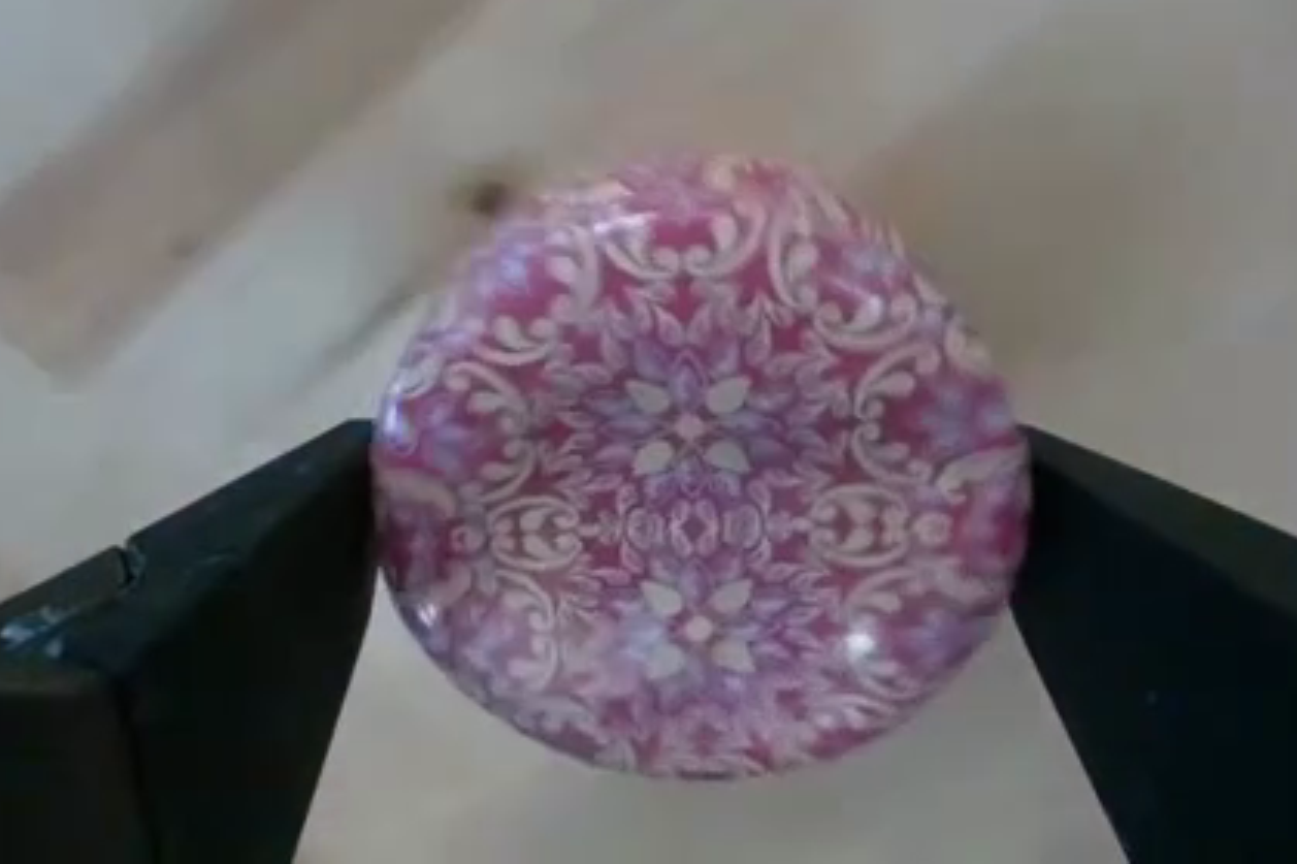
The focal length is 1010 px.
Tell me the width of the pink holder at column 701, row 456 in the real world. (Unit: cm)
5.7 cm

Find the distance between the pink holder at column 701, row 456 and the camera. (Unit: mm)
87 mm

